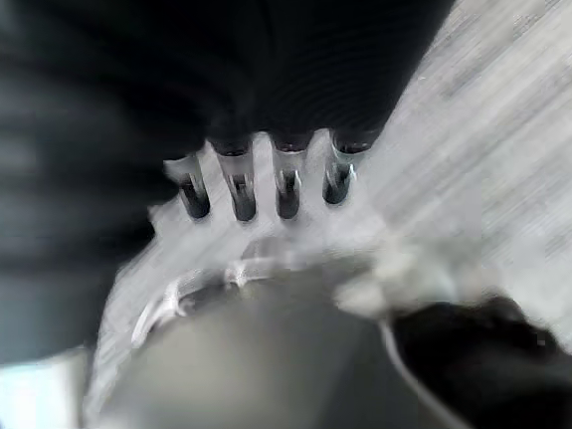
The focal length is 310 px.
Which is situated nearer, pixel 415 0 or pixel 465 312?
pixel 415 0

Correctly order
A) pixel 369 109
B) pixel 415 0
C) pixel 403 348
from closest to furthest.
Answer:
pixel 415 0, pixel 369 109, pixel 403 348

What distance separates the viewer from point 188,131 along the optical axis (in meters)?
0.06

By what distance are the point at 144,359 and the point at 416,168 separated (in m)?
0.55

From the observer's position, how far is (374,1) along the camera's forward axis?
70 mm

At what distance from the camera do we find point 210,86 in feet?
0.20

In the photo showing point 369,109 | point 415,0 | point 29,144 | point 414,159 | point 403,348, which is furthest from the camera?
point 414,159

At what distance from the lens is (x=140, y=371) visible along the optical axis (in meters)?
0.12

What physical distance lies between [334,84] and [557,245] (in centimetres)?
65.6

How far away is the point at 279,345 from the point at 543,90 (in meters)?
0.67

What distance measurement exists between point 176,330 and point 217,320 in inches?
0.72

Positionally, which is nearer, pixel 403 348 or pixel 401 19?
pixel 401 19

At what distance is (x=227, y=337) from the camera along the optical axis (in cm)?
12.9

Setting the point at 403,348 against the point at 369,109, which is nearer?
the point at 369,109

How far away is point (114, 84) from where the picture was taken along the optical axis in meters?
0.05

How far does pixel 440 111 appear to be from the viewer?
1.868 ft

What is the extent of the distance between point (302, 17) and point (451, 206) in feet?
1.88

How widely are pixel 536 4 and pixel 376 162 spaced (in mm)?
368

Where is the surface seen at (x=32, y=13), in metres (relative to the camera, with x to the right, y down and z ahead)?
(-0.028, -0.022, 0.035)

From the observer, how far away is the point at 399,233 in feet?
1.86

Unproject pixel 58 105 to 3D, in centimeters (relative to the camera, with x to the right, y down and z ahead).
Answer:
(-3.4, -1.6, 4.7)

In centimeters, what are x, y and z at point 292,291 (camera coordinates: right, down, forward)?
(0.3, 3.9, 15.9)

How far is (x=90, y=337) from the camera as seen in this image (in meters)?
0.09
